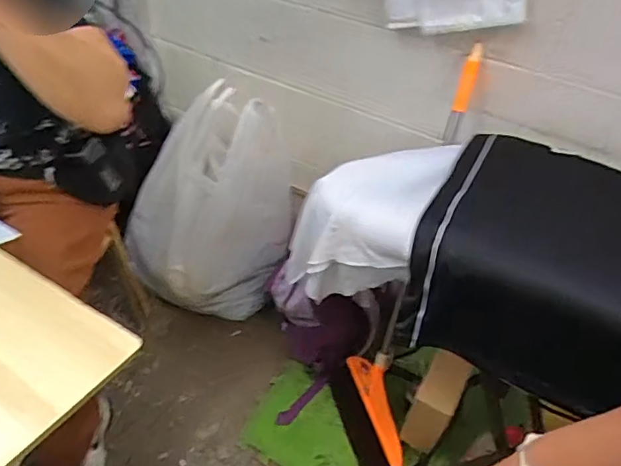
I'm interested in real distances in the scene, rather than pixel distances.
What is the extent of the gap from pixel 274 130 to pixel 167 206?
0.34 m

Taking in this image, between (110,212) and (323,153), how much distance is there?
580 mm

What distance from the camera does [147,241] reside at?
1.41 metres

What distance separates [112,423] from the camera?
3.982 ft

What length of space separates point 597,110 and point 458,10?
1.036 feet

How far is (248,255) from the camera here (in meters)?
1.48

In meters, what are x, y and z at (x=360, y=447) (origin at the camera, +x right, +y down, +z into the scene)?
(0.116, 0.508, 1.262)

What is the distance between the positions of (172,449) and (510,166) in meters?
0.95

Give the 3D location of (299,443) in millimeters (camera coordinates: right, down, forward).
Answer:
(-26, 502, 1266)

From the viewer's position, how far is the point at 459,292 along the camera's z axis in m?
0.77

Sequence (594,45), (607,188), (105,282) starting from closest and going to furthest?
(607,188) → (594,45) → (105,282)

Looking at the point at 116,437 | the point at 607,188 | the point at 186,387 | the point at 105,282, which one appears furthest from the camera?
the point at 105,282

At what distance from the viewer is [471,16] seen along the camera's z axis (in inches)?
39.14

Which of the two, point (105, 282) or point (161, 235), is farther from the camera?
point (105, 282)

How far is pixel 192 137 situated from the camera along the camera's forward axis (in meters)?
1.29

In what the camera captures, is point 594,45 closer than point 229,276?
Yes

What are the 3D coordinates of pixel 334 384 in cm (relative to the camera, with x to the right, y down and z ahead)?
(6.2, 39.1, 137.0)

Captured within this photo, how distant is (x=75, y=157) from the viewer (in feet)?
3.07

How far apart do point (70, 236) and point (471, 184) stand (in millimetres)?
740

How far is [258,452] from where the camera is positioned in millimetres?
1250

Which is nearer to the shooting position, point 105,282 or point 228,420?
point 228,420

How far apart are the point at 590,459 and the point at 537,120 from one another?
30.40 inches

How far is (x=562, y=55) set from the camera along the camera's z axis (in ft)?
3.25
